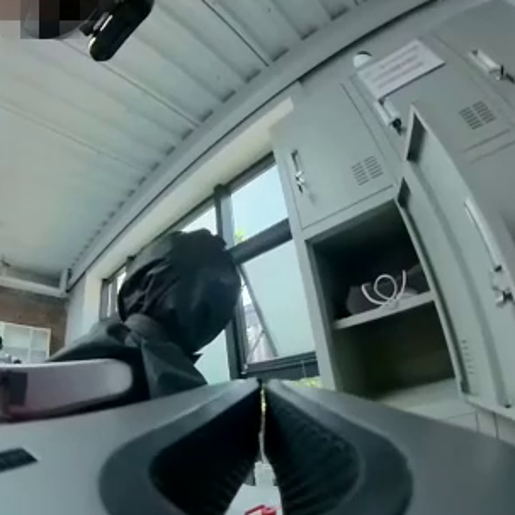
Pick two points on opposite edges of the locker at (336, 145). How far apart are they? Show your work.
Real size ≈ 25.5 cm
Endpoints: (285, 171), (368, 130)
Size in the image = √((368 - 285)² + (171 - 130)²) = 93 px
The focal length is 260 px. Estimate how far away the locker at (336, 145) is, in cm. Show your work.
Distance from the camera = focal length × real size / size in the image = 260 × 25.5 / 93 = 71.3 cm
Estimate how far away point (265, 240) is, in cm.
169.7
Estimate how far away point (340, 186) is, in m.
0.62
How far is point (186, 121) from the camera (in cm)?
191.6
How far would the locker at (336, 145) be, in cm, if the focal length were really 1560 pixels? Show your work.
Distance from the camera = focal length × real size / size in the image = 1560 × 25.5 / 93 = 427.7 cm
